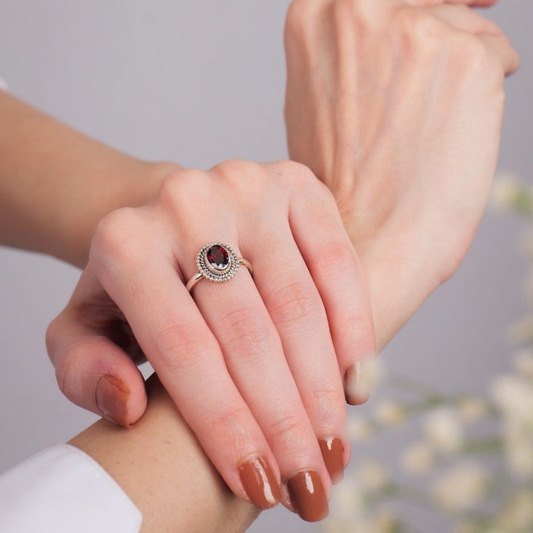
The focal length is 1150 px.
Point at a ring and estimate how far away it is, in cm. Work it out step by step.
Location: (217, 264)
Opposite edges: (185, 286), (245, 259)
Size in the image = sqrt((245 - 185)^2 + (286 - 259)^2) = 66 px
Real size: about 1.9 cm
Depth = focal length * real size / size in the image = 1150 * 1.9 / 66 = 33.1 cm
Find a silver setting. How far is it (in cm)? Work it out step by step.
Location: (214, 271)
Opposite edges: (196, 260), (238, 267)
Size in the image = sqrt((238 - 196)^2 + (267 - 260)^2) = 43 px
Real size: about 1.2 cm
Depth = focal length * real size / size in the image = 1150 * 1.2 / 43 = 32.1 cm
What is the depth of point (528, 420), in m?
0.196
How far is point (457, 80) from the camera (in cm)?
41.1
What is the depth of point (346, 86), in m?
0.426
